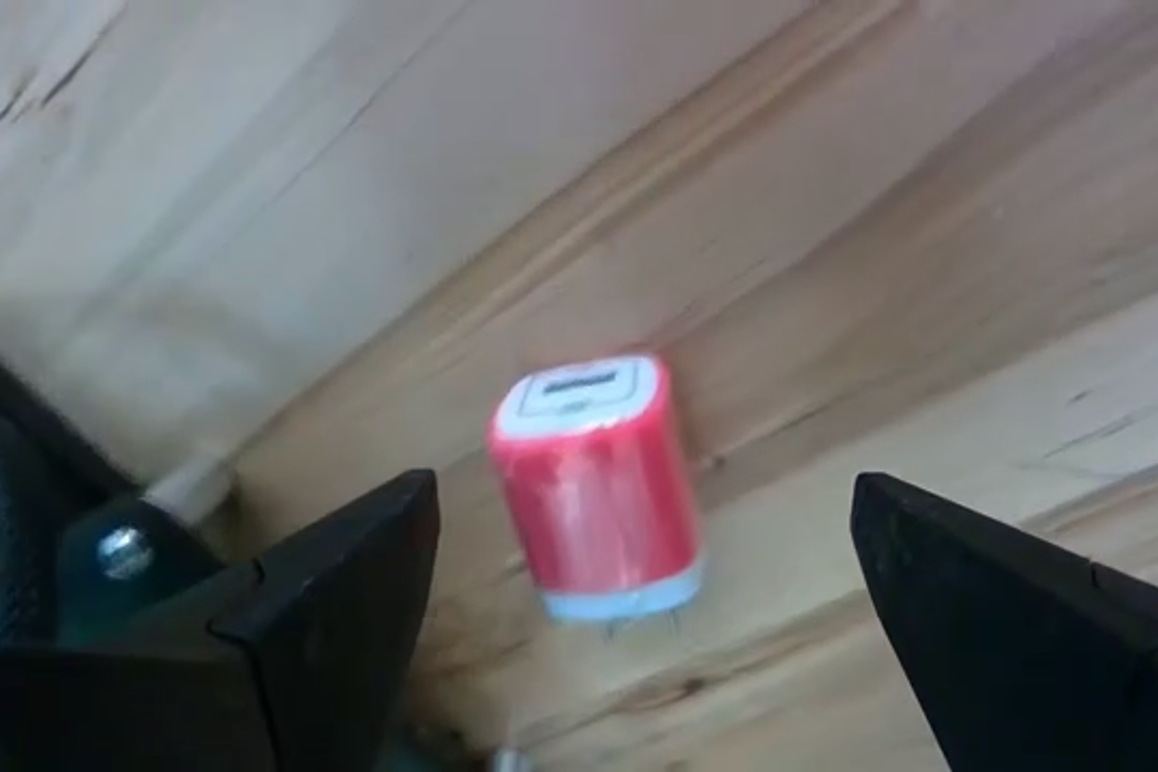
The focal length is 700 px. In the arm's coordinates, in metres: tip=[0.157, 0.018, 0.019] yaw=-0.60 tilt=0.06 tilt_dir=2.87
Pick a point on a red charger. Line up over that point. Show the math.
Red charger: pixel (586, 453)
Where the gripper would land: (643, 513)
Error right in the picture ≈ -0.009 m
Error up in the picture ≈ 0.012 m
Picture right, in the arm's axes = (cos(yaw), sin(yaw)) = (cos(-0.60), sin(-0.60)) = (0.825, -0.565)
Picture up, in the arm's axes = (-sin(yaw), cos(yaw)) = (0.565, 0.825)
Move = error right × picture right + error up × picture up = -0.009 × (0.825, -0.565) + 0.012 × (0.565, 0.825) = (-0.001, 0.015) m
Target = tip + move = (0.157, 0.018) + (-0.001, 0.015) = (0.156, 0.033) m
Distance to move = √((-0.001)² + 0.015²) = 0.015 m
Lined up already (within 0.02 m)? 0.015 < 0.02, so yes
